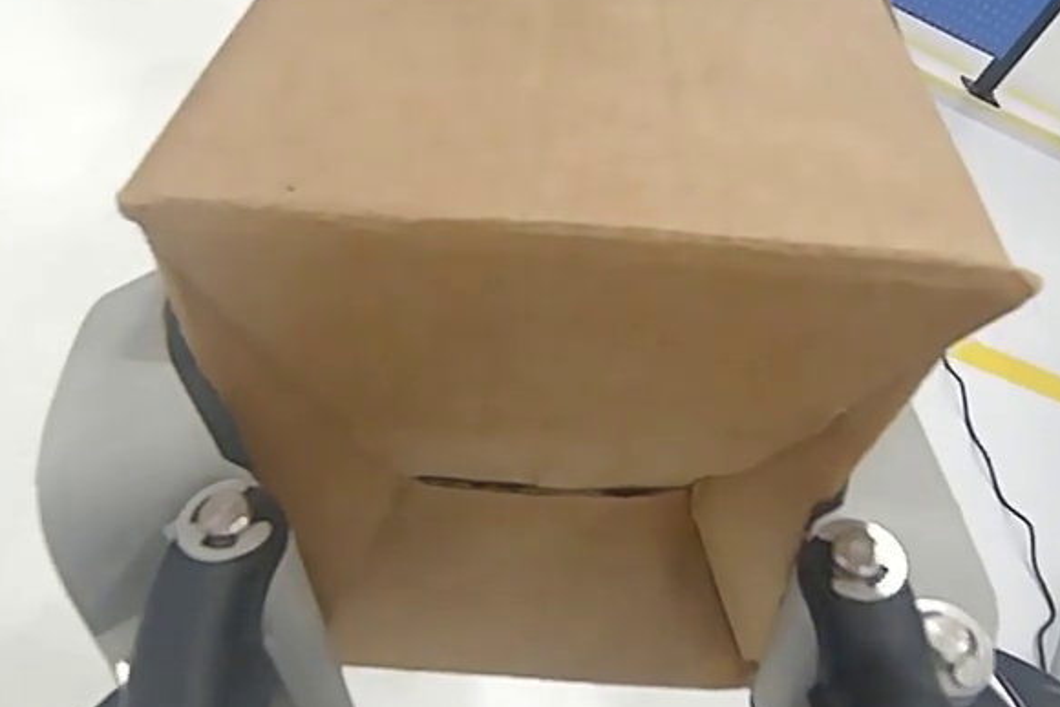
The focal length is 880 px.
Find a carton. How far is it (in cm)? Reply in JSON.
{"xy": [560, 125], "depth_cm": 8.2}
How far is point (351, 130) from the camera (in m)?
0.08
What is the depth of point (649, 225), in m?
0.07
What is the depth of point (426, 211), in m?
0.07
